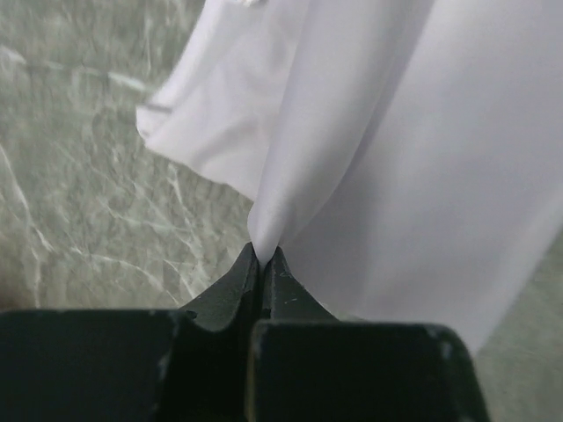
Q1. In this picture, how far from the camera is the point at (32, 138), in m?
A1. 0.262 metres

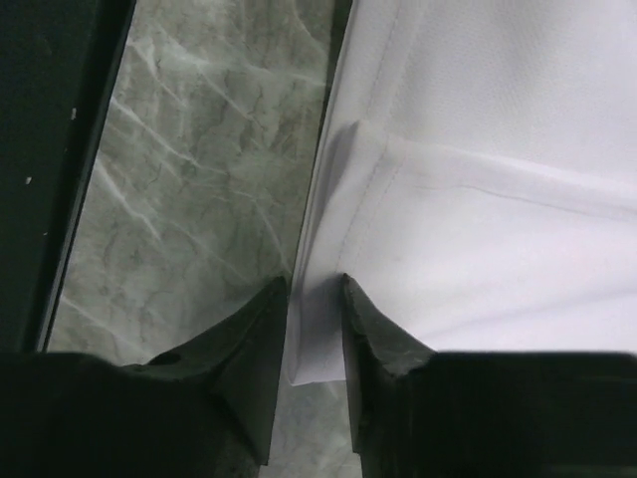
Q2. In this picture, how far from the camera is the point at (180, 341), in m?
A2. 0.155 metres

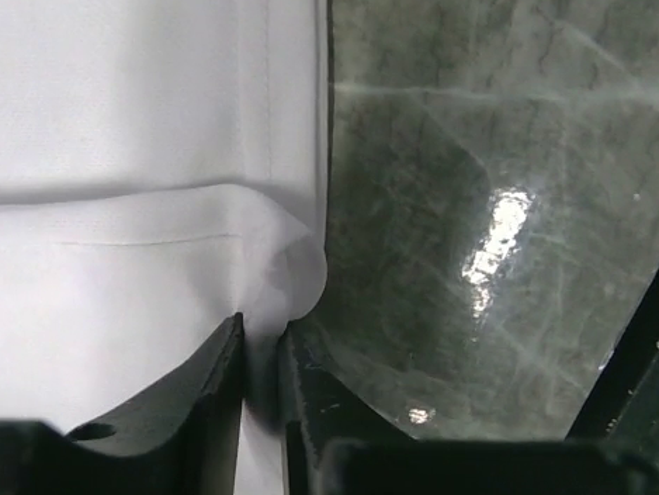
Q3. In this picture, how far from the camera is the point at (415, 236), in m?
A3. 0.139 metres

